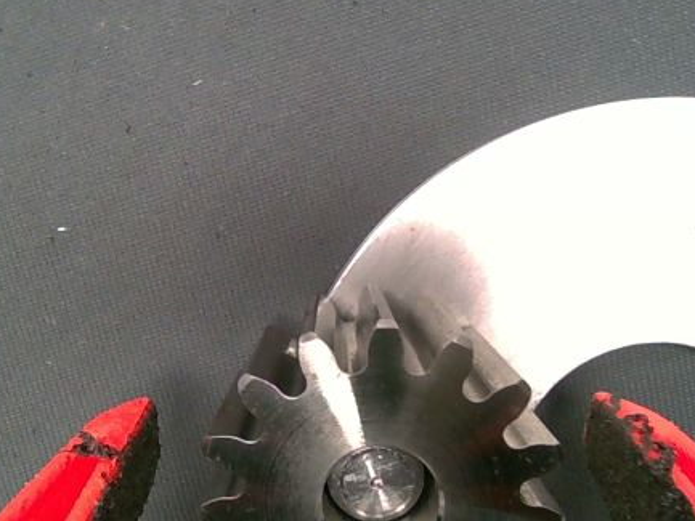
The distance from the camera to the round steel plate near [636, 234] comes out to 4.3in.
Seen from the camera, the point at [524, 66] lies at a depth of 4.4in.
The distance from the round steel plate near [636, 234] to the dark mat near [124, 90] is 3.7in.
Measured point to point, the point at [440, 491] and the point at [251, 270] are 2.1in apart.
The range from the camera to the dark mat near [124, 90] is 4.3in.
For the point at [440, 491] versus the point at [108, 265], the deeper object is the point at [108, 265].
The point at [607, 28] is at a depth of 4.4in.
